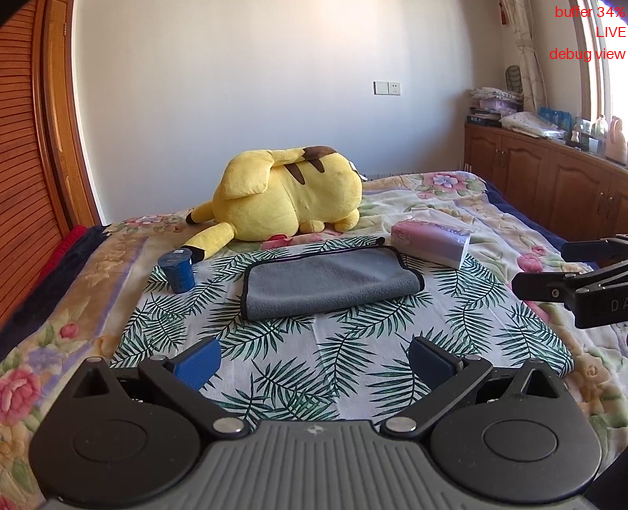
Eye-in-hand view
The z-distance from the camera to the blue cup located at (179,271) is 0.468 m.
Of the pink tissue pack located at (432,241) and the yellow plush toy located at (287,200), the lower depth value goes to the pink tissue pack.
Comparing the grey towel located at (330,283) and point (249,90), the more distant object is point (249,90).
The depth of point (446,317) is 0.396 m.
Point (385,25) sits 1.204 m from the camera.
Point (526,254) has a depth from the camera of 0.568 m.
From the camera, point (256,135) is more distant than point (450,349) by 1.122 m.
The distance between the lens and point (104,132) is 1.233 m.
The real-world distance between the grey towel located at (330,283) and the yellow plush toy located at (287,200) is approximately 0.286 m.
